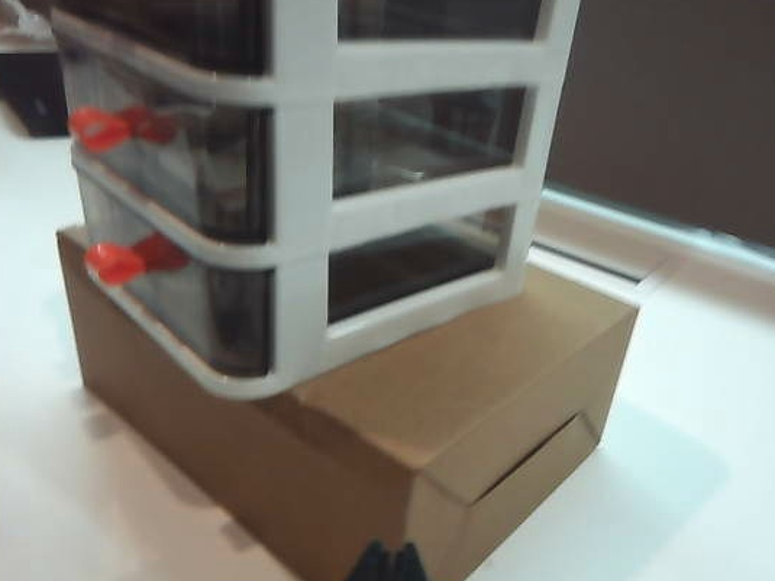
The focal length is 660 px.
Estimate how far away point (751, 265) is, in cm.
64.0
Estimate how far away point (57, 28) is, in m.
0.233
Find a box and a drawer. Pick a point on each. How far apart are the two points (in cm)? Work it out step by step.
Box: at (429, 442), depth ≈ 22.3 cm
Drawer: at (194, 155), depth ≈ 20.0 cm
Offset in the image plane ≈ 11.5 cm
Depth offset = 22.3 - 20.0 = 2.3 cm
Total distance = sqrt(offset in the image plane^2 + depth offset^2) = sqrt(11.5^2 + 2.3^2) = 11.7 cm
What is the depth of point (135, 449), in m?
0.328
